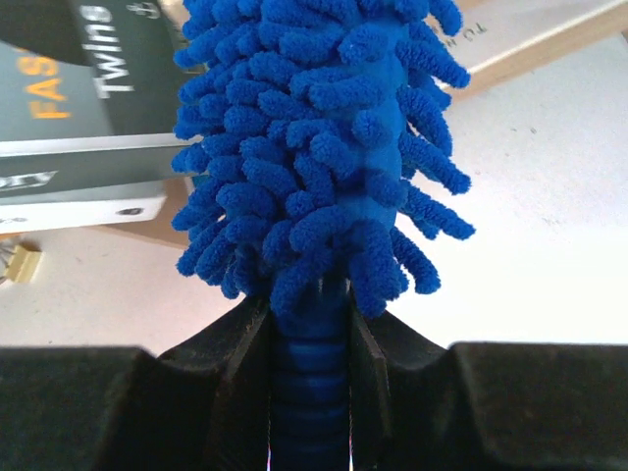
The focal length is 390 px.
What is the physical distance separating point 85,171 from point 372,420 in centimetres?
17.5

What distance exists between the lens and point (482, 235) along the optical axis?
1.428 ft

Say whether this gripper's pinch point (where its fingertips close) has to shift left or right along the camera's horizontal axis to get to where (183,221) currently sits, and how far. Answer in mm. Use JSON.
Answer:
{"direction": "left", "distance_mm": 41}

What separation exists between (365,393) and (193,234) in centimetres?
7.7

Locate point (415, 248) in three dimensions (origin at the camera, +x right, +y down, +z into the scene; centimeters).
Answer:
(3.1, 0.4, 11.6)

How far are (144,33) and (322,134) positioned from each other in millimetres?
164

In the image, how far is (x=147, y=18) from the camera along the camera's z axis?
0.685 ft

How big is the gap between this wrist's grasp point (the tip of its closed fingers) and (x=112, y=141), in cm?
11.4

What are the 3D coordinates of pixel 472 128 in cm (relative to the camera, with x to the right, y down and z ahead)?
(18.8, -12.7, 45.6)

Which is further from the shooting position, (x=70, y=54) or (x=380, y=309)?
(x=70, y=54)

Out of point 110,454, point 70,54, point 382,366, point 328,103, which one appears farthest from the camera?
point 70,54

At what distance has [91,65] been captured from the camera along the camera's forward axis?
0.602 feet

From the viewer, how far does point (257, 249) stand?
0.11 meters

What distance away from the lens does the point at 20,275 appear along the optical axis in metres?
0.57

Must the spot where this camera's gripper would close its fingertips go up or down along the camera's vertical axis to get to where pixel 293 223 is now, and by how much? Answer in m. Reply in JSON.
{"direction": "up", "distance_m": 0.021}

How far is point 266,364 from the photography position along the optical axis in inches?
4.08

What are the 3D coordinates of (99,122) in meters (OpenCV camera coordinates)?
(-0.099, -0.052, 0.177)

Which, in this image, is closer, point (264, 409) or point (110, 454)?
point (110, 454)

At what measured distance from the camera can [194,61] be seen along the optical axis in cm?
12.8

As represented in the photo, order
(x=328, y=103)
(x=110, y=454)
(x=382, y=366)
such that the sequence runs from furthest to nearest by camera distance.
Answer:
(x=328, y=103), (x=382, y=366), (x=110, y=454)

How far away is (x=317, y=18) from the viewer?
0.10 meters

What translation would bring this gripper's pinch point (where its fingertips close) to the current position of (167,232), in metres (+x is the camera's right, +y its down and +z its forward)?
(-0.172, -0.022, 0.306)

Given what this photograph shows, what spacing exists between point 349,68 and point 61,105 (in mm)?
140

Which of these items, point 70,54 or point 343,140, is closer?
point 343,140

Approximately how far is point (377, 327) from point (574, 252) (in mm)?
412

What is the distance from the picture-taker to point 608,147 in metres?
0.42

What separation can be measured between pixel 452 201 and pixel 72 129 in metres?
0.39
